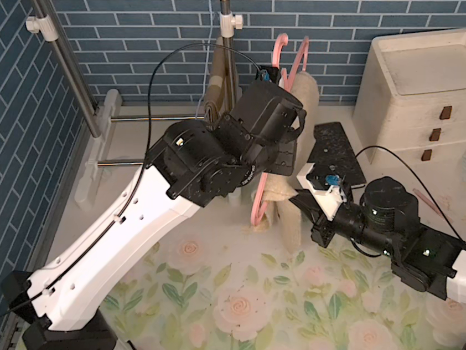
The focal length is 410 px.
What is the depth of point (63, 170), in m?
1.13
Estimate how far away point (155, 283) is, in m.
0.89
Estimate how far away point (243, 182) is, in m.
0.48
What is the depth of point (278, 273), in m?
0.91
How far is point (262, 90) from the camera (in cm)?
43.9
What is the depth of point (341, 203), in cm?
66.0
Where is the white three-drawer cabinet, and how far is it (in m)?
(423, 98), 0.909 m
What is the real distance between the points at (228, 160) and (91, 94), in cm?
97.0
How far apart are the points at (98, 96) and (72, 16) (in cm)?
27.3
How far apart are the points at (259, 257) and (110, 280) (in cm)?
54.3
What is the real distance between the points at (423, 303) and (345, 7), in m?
0.70
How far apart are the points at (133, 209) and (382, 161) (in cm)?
77.2
